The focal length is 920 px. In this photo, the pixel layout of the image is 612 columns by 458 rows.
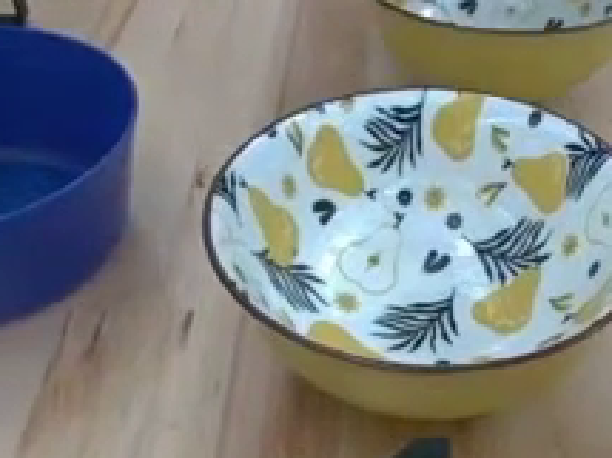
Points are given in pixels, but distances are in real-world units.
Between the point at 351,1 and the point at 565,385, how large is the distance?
273mm

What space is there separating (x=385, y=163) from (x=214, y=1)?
21.5cm

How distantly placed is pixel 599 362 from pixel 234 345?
4.52 inches

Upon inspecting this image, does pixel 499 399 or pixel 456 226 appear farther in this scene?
pixel 456 226

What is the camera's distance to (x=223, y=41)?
0.46 metres

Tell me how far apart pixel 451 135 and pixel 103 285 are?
125mm

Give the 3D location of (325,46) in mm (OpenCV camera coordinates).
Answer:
(12, -84, 448)

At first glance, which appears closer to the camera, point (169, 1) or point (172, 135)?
point (172, 135)

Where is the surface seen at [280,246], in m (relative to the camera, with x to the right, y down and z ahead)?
(-0.006, 0.006, 0.286)

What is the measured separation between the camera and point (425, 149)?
0.30 meters

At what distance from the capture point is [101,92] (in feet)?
1.14

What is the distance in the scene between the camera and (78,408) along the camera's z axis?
28.3 centimetres

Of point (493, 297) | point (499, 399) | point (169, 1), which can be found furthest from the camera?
point (169, 1)

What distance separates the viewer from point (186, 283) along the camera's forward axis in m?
0.32

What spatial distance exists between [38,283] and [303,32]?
20.4cm

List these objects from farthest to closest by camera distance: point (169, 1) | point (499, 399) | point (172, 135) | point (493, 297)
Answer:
point (169, 1)
point (172, 135)
point (493, 297)
point (499, 399)

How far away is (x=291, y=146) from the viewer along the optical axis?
294 mm

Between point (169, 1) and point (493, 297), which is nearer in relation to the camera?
point (493, 297)

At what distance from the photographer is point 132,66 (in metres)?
0.44

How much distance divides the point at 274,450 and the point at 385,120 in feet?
0.36

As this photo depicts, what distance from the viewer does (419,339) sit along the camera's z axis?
28.1 cm

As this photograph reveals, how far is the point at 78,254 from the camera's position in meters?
0.31

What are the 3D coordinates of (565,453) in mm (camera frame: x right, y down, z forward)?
(74, 65, 253)
